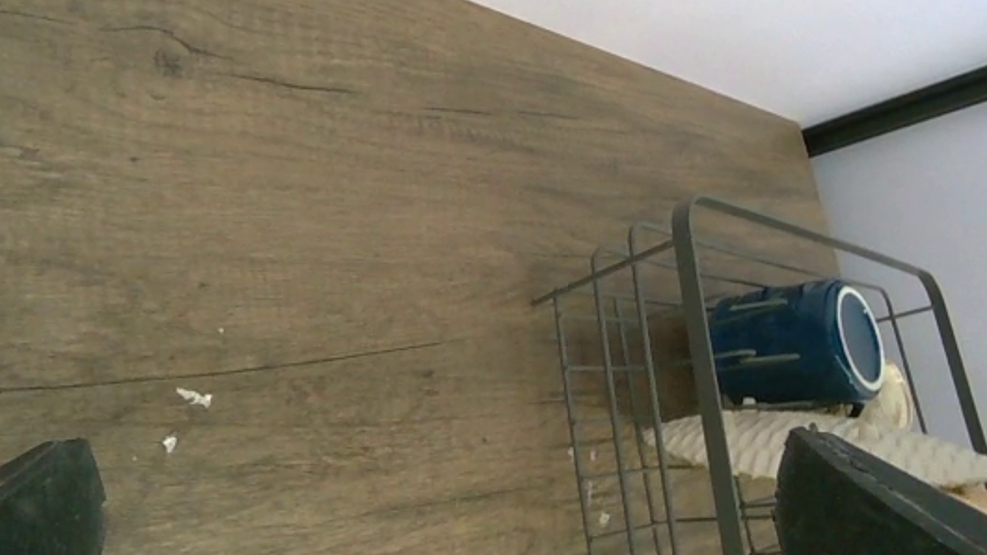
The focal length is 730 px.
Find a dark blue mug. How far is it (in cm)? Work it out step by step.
Pixel: (788, 343)
Endpoints: (797, 287), (797, 401)
Size in pixels = 401 - 287 = 114 px
Actual size ≈ 7.6 cm
Distance from the camera = focal length * actual size / size in pixels = 730 * 7.6 / 114 = 48.7 cm
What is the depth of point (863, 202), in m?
0.819
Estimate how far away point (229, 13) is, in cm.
35.1
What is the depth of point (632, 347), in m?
0.491
